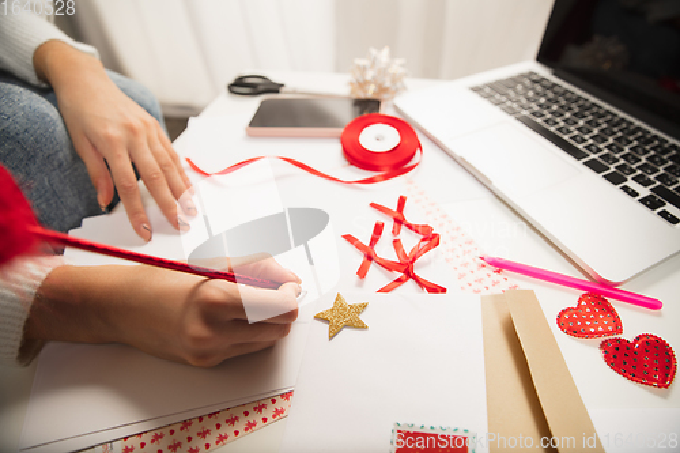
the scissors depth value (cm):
48.7
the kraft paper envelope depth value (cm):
23.2
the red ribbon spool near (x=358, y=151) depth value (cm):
37.5
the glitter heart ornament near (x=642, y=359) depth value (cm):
24.0
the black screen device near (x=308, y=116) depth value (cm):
41.7
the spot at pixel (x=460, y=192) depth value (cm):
34.5
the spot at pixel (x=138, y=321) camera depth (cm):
24.3
